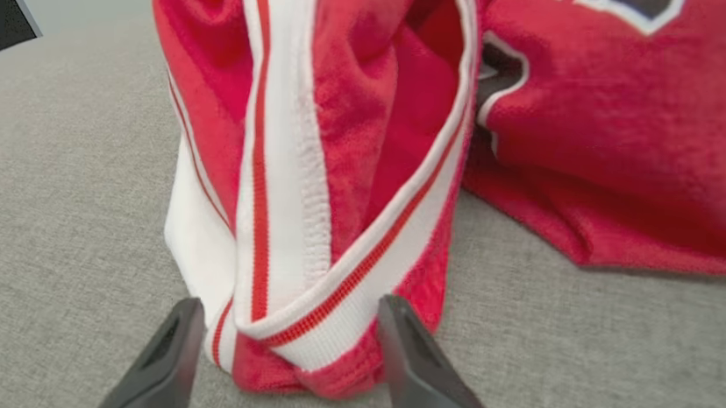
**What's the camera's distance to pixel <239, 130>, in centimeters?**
The camera is 11.1 centimeters from pixel <239, 130>.

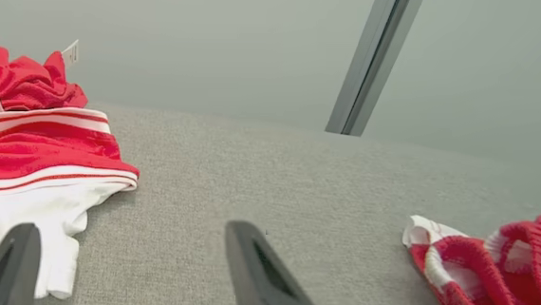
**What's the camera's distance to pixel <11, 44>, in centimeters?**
The camera is 65.6 centimeters from pixel <11, 44>.

